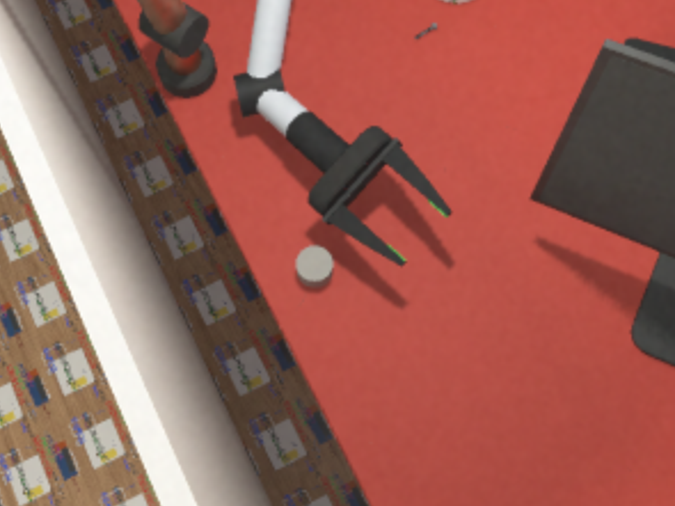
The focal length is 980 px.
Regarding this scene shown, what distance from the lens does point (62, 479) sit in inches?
71.55

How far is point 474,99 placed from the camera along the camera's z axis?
1.240 m

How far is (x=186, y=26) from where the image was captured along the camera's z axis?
1108 millimetres

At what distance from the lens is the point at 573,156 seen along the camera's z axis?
965mm

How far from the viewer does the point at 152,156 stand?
2021 millimetres

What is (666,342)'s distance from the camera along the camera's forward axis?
44.63 inches

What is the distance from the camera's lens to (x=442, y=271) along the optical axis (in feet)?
3.841

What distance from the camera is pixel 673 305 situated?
1146mm

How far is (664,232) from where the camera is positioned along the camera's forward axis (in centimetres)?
102.9
